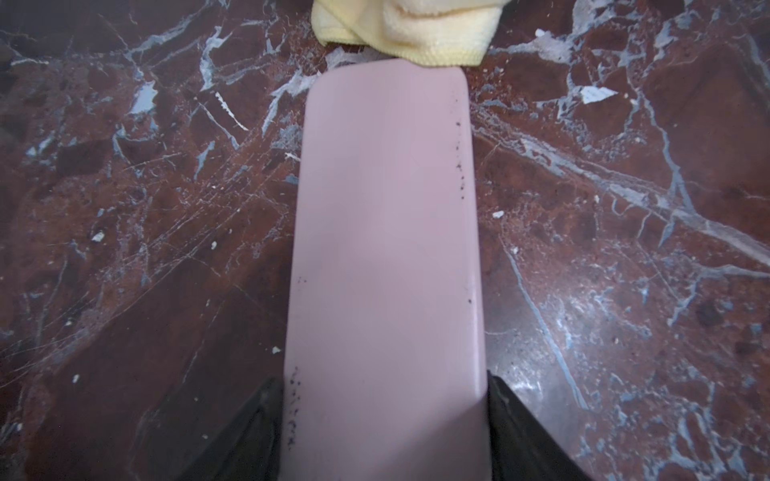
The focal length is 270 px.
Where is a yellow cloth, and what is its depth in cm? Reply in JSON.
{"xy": [434, 32], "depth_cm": 11.3}
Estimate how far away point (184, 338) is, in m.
0.128
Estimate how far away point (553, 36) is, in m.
0.145
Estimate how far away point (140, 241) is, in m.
0.141
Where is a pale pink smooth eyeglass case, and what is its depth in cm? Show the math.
Position in the image: (386, 368)
Opposite edges: (292, 270), (479, 270)
Span in pixels = 479 - 292 = 187 px
Real span ≈ 6.4 cm
Distance = focal length · real span / span in pixels = 270 · 6.4 / 187 = 9.2 cm
